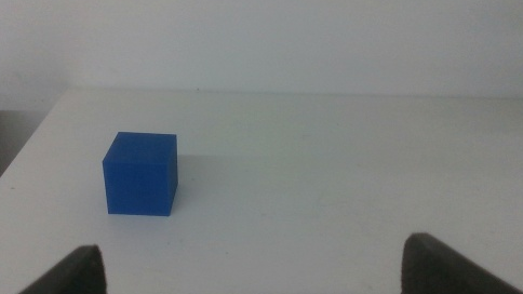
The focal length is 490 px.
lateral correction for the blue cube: 8.5 cm to the left
